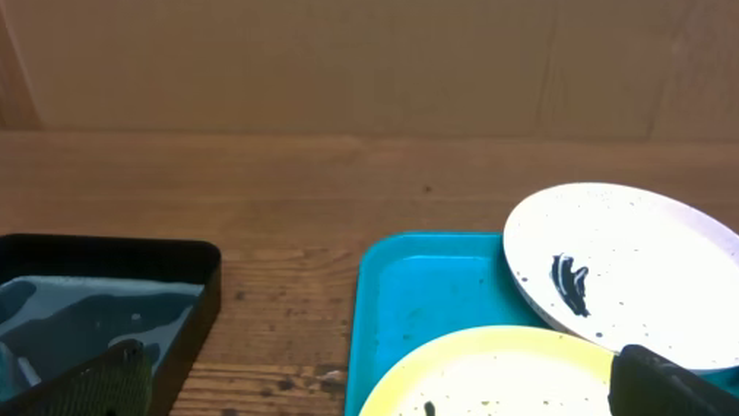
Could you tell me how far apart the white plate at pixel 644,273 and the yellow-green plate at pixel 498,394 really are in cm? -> 17.1 centimeters
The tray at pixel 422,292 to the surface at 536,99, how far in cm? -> 34.0 centimeters
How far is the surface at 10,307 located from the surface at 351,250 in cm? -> 25.2 centimeters
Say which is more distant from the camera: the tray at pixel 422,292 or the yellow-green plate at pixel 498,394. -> The tray
